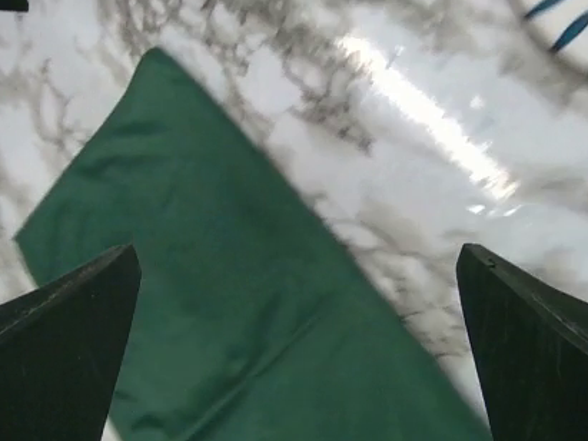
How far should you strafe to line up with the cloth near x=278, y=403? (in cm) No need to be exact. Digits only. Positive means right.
-2

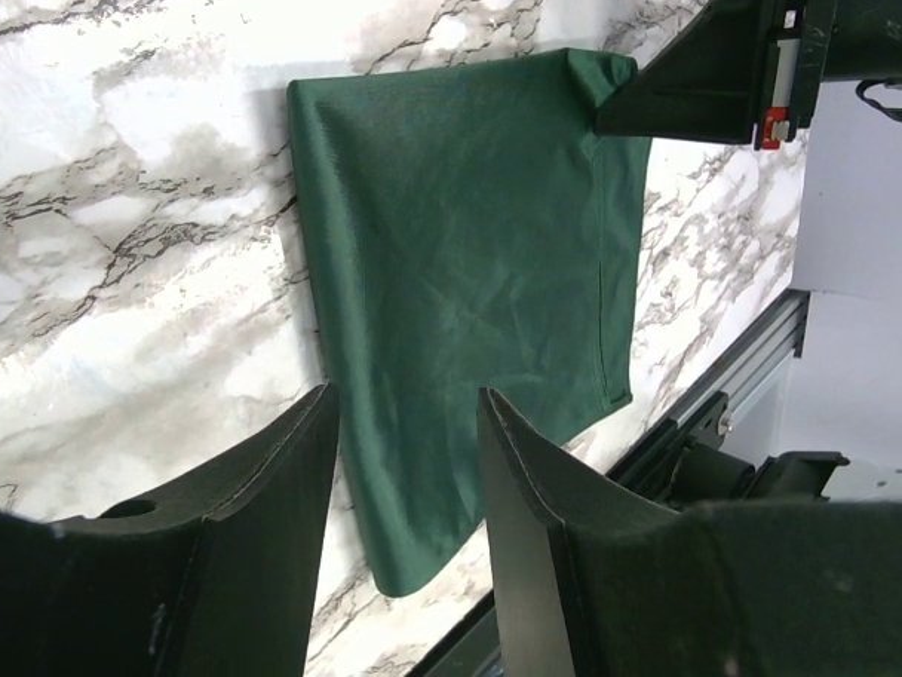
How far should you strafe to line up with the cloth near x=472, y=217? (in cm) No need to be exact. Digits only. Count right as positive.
3

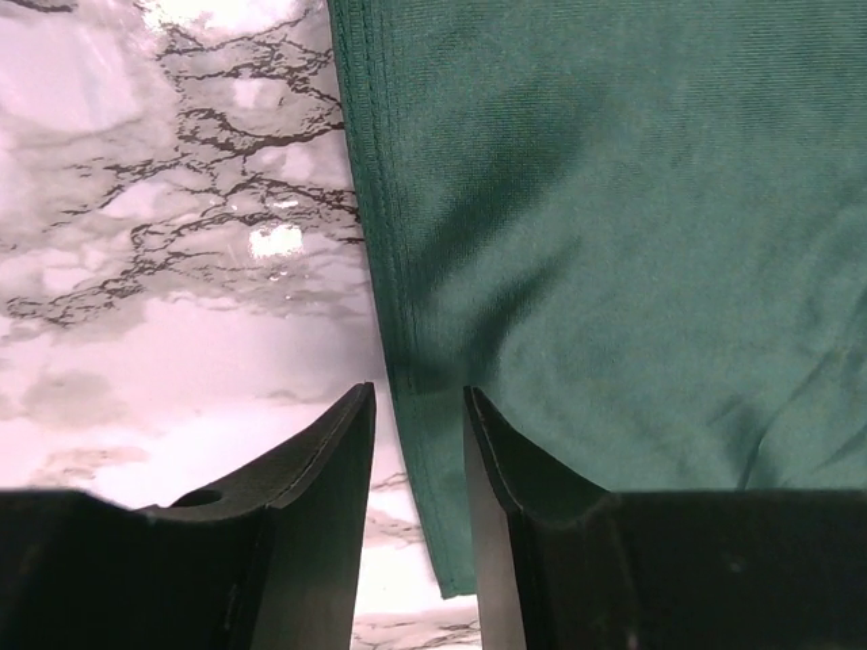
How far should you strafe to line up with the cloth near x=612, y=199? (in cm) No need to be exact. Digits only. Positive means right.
5

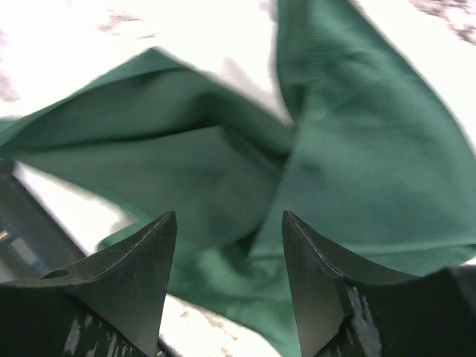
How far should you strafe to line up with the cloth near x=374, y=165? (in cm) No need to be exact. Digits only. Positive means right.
8

